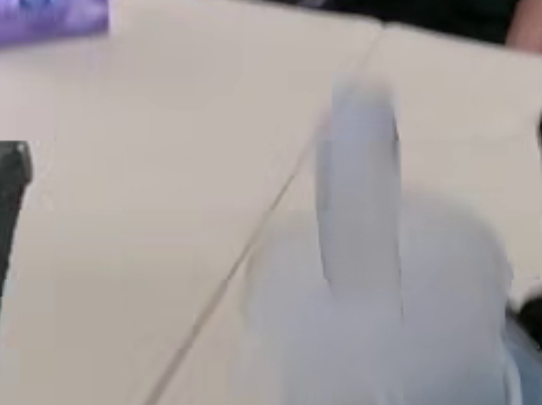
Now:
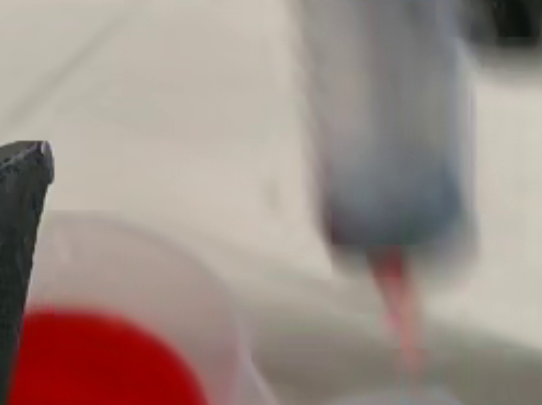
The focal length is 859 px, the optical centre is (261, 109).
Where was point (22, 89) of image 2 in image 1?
[231, 241]
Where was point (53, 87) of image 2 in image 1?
[261, 234]
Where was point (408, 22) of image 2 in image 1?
out of view
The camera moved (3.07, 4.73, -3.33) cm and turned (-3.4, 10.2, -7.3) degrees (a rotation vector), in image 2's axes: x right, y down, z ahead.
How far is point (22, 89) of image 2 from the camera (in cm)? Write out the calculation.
Same point in image 1: (231, 241)
Lens distortion: small
Corrected for the turn = (231, 241) rotated by (3.4, -10.2, 7.3) degrees = (63, 177)
Disparity in y = 177 - 89 = 88 px
Pixels from centre = 177 - 109 = 68 px
Depth = (focal length * move down - pixels from centre * move ahead) / disparity = (859 * 4.73 - 68 * (-3.33)) / 88 = (4063.07 - (-226.44)) / 88 = 4289.51 / 88 = 48.7 cm
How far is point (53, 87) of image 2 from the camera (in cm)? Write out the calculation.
Same point in image 1: (261, 234)
Lens distortion: small
Corrected for the turn = (261, 234) rotated by (3.4, -10.2, 7.3) degrees = (94, 173)
Disparity in y = 173 - 87 = 86 px
Pixels from centre = 173 - 109 = 64 px
Depth = (focal length * move down - pixels from centre * move ahead) / disparity = (859 * 4.73 - 64 * (-3.33)) / 86 = (4063.07 - (-213.12)) / 86 = 4276.19 / 86 = 49.7 cm
